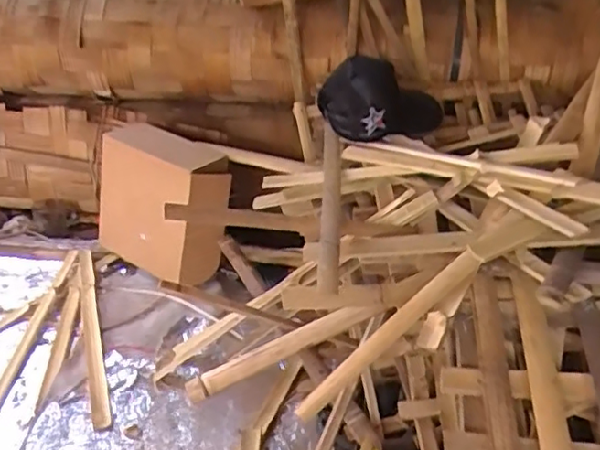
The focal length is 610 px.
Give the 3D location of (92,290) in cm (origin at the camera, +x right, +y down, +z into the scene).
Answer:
(-39.5, 12.5, 117.1)

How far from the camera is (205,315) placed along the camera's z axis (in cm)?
113.0

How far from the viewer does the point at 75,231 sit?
1.422m

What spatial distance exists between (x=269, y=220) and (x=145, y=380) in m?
0.352

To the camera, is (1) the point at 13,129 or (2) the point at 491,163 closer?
(2) the point at 491,163

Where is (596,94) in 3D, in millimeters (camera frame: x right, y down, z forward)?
(500, -219, 1035)

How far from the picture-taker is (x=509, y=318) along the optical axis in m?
0.835

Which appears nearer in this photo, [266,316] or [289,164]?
[266,316]

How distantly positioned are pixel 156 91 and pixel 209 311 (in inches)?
20.74

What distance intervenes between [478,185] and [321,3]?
1.998ft

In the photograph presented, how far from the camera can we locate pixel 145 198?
3.992 ft

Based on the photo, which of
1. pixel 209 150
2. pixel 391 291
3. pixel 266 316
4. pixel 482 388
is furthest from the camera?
pixel 209 150

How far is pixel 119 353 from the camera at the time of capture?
1.044m

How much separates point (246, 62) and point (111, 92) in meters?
0.303

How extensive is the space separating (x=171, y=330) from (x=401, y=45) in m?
0.745

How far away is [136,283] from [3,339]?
0.261 meters

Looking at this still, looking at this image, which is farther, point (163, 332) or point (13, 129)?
point (13, 129)

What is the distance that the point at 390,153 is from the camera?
103.0 centimetres

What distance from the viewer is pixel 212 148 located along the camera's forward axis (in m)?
1.220

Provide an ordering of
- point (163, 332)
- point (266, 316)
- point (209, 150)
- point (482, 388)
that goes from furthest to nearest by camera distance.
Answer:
1. point (209, 150)
2. point (163, 332)
3. point (266, 316)
4. point (482, 388)

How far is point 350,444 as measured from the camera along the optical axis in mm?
908

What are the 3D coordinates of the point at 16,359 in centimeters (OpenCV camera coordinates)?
(-48.3, 22.9, 104.5)

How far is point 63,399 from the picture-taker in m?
0.953
